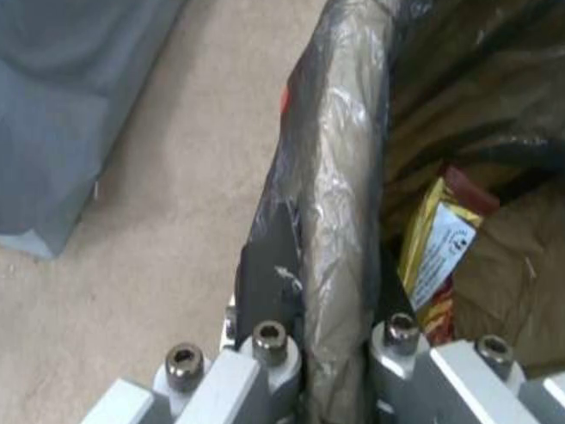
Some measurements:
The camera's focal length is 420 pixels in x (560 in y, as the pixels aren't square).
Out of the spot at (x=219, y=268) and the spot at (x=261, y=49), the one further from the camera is the spot at (x=261, y=49).
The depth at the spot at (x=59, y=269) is 56.6 centimetres.
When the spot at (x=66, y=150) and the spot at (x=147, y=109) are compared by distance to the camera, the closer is the spot at (x=66, y=150).
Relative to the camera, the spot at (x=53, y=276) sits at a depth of 56.2 centimetres.
